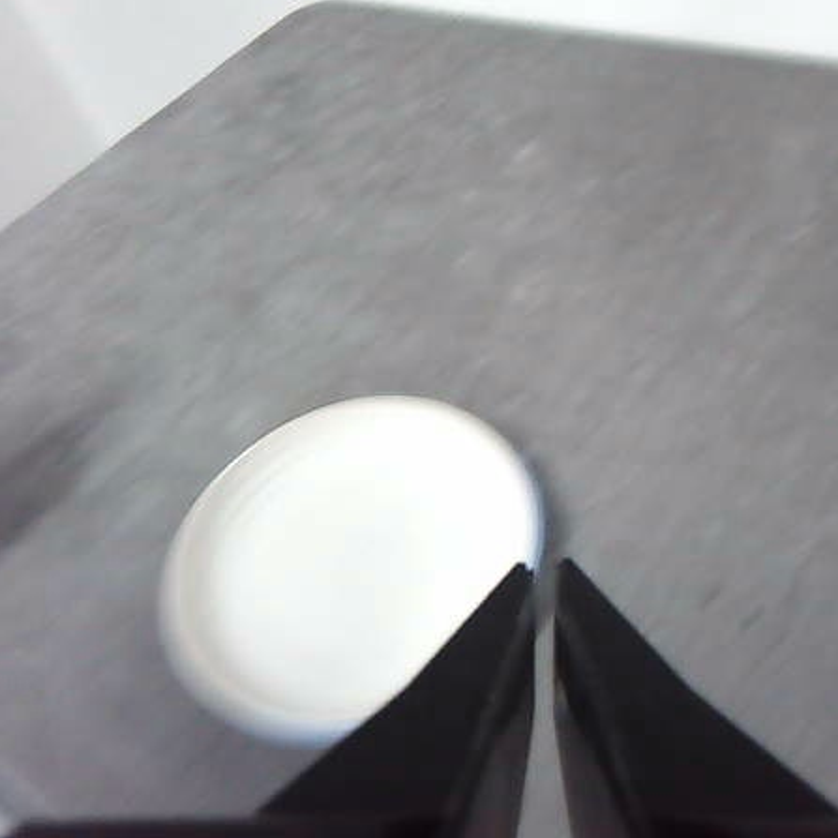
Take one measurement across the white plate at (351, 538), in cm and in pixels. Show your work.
Real size: about 22.6 cm
Edges: (191, 692), (482, 422)
Size in pixels = sqrt((482 - 191)^2 + (692 - 422)^2) = 397 px
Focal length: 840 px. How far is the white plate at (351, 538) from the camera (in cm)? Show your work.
Distance from the camera = focal length * real size / size in pixels = 840 * 22.6 / 397 = 47.8 cm
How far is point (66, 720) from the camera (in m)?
0.467
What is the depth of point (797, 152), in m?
0.691
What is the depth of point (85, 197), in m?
0.813
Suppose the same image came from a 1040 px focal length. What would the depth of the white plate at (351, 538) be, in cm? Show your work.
Distance from the camera = focal length * real size / size in pixels = 1040 * 22.6 / 397 = 59.2 cm
